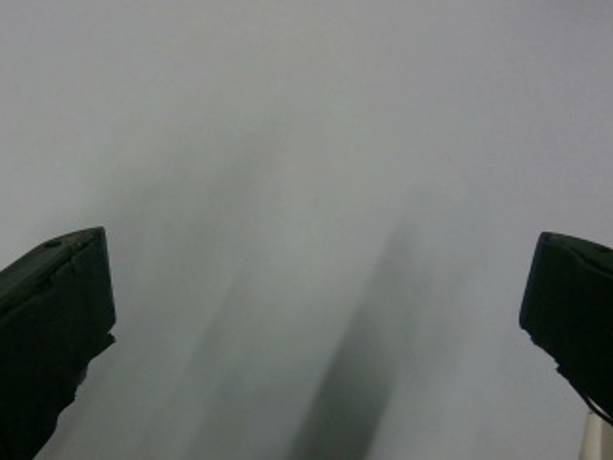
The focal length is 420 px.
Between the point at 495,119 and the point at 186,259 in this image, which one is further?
the point at 495,119

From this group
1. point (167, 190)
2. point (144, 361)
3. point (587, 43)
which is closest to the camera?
point (144, 361)

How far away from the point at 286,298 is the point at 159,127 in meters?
0.081

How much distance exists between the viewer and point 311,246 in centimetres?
15.0

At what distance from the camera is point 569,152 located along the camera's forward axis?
0.186 m

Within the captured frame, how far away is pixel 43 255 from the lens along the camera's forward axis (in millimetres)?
70

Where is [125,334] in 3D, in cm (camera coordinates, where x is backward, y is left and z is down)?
(-12.9, 5.8, 3.3)

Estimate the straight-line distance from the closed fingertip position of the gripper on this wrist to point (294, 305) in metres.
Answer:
0.034

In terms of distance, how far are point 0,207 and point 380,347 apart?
0.138 m

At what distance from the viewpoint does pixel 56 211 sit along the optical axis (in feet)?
0.453

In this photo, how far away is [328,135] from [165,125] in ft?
0.210

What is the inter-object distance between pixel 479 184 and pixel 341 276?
0.071 meters

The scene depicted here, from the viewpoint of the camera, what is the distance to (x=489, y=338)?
15.0cm

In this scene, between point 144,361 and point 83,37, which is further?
point 83,37

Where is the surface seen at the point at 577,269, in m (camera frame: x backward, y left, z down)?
(-0.078, -0.049, 0.007)

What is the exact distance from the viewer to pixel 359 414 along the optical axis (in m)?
0.133

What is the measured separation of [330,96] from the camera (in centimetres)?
17.4

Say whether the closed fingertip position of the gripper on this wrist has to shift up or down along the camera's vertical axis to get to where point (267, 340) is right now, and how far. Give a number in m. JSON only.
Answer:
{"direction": "down", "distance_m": 0.029}

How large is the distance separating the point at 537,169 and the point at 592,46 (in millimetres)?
83

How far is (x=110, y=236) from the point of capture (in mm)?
139

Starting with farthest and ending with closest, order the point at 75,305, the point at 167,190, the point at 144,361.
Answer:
the point at 167,190 > the point at 144,361 > the point at 75,305

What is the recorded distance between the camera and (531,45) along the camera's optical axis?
0.672ft

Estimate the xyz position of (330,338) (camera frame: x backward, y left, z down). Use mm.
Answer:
(-140, -8, 36)

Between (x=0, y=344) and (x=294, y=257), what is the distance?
10.0 centimetres

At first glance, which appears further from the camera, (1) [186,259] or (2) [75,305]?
(1) [186,259]

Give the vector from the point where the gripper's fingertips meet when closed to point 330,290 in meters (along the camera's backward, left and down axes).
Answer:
(-0.032, -0.006, 0.013)

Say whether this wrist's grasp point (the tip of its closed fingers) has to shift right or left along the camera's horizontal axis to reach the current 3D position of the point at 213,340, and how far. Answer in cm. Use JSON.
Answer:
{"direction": "left", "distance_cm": 3.2}
